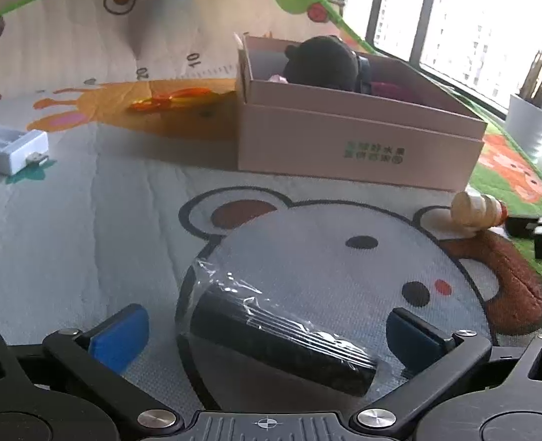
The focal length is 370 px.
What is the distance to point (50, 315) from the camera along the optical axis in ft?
0.480

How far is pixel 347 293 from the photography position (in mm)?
190

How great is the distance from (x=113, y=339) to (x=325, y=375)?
7.6cm

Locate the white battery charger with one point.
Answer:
[1, 144]

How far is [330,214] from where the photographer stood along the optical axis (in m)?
0.246

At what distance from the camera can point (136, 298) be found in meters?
0.166

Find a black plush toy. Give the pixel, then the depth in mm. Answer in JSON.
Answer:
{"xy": [322, 63], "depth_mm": 343}

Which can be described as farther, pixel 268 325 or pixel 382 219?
pixel 382 219

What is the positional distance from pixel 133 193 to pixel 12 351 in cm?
16.7

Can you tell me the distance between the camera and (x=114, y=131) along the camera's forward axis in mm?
301

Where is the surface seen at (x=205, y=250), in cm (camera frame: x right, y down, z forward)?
(-3.5, 1.6, 20.1)

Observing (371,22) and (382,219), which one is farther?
(371,22)

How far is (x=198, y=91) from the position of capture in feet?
1.265

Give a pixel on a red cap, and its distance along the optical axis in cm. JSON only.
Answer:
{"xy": [503, 212], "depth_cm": 24.7}

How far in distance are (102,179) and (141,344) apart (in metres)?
0.154

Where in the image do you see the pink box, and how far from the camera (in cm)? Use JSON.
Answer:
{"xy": [357, 143], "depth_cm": 26.4}

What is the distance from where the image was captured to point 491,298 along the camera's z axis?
0.652 ft

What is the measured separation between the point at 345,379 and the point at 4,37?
84.6 cm

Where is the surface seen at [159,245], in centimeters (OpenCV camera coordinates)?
(-6.1, 1.4, 19.8)

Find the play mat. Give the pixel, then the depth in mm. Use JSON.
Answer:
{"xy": [31, 235], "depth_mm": 184}

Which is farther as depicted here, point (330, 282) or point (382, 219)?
point (382, 219)

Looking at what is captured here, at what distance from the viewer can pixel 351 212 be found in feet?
0.823
